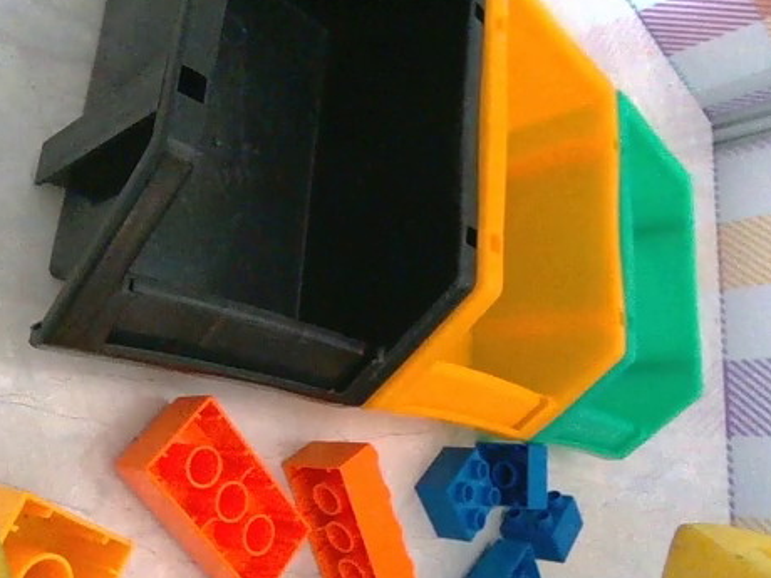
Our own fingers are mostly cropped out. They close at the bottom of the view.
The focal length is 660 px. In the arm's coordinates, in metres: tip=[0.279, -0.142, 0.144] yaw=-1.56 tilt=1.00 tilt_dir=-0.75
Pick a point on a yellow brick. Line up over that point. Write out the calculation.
Yellow brick: pixel (37, 577)
Going straight down, the gripper lands at: (57, 517)
Error right in the image ≈ -0.001 m
Error up in the image ≈ -0.013 m
Image right, in the arm's axes = (cos(yaw), sin(yaw)) = (cos(-1.56), sin(-1.56)) = (0.011, -1.000)
Image up, in the arm's axes = (-sin(yaw), cos(yaw)) = (1.000, 0.011)
Move = error right × image right + error up × image up = -0.001 × (0.011, -1.000) + (-0.013) × (1.000, 0.011) = (-0.013, 0.001) m
Target = tip + move = (0.279, -0.142) + (-0.013, 0.001) = (0.266, -0.141) m
Distance to move = √((-0.013)² + 0.001²) = 0.013 m
Already lined up (within 0.02 m)? 0.013 < 0.02, so yes
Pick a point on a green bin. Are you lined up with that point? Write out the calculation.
Green bin: pixel (649, 294)
Going straight down, the gripper lands at: (57, 517)
Error right in the image ≈ 0.357 m
Error up in the image ≈ 0.107 m
Image right, in the arm's axes = (cos(yaw), sin(yaw)) = (cos(-1.56), sin(-1.56)) = (0.011, -1.000)
Image up, in the arm's axes = (-sin(yaw), cos(yaw)) = (1.000, 0.011)
Move = error right × image right + error up × image up = 0.357 × (0.011, -1.000) + 0.107 × (1.000, 0.011) = (0.111, -0.356) m
Target = tip + move = (0.279, -0.142) + (0.111, -0.356) = (0.390, -0.498) m
Distance to move = √(0.111² + (-0.356)²) = 0.373 m
Lined up (within 0.02 m)? 0.373 ≥ 0.02, so no
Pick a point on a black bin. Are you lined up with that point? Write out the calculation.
Black bin: pixel (305, 143)
Going straight down, the gripper lands at: (57, 517)
Error right in the image ≈ 0.111 m
Error up in the image ≈ 0.142 m
Image right, in the arm's axes = (cos(yaw), sin(yaw)) = (cos(-1.56), sin(-1.56)) = (0.011, -1.000)
Image up, in the arm's axes = (-sin(yaw), cos(yaw)) = (1.000, 0.011)
Move = error right × image right + error up × image up = 0.111 × (0.011, -1.000) + 0.142 × (1.000, 0.011) = (0.143, -0.109) m
Target = tip + move = (0.279, -0.142) + (0.143, -0.109) = (0.422, -0.251) m
Distance to move = √(0.143² + (-0.109)²) = 0.180 m
Lined up (within 0.02 m)? 0.180 ≥ 0.02, so no
